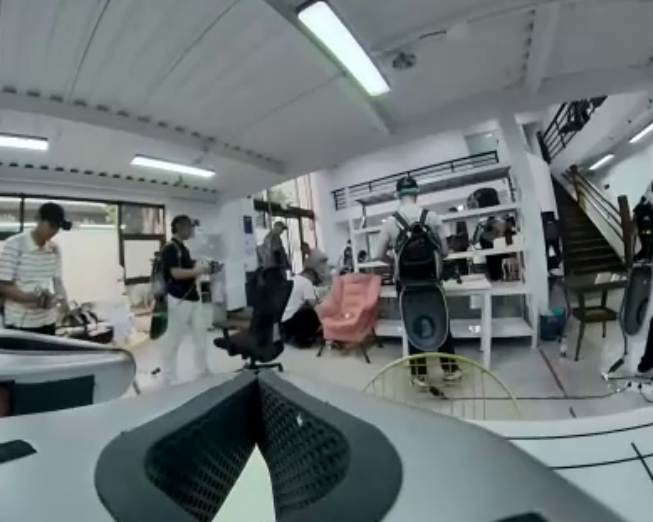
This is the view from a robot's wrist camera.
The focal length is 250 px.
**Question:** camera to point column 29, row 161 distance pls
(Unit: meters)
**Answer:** 1.812

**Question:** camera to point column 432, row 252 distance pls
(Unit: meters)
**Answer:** 1.707

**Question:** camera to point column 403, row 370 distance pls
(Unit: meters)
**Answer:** 2.261

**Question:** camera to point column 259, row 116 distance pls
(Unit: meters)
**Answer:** 2.602

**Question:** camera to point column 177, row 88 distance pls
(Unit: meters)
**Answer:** 1.763

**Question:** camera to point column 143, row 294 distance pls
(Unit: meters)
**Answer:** 3.722

